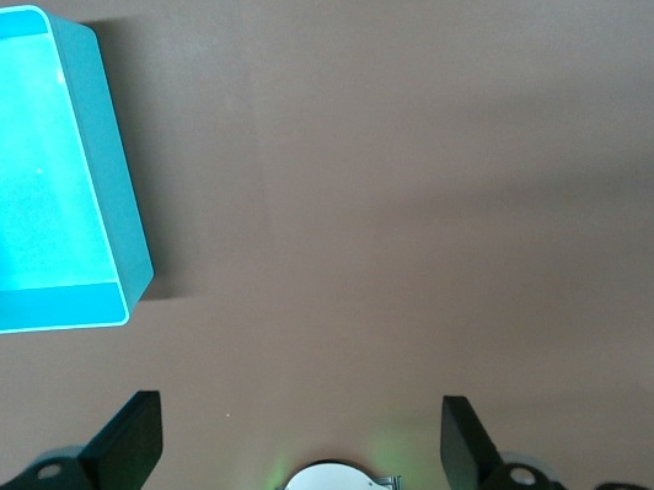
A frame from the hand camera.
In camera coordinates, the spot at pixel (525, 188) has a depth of 55.1 centimetres.
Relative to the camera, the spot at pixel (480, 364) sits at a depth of 63.7 centimetres.
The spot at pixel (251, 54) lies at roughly 51.3 centimetres from the camera.
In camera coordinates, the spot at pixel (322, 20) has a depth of 49.7 centimetres.
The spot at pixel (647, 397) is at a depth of 64.6 centimetres.
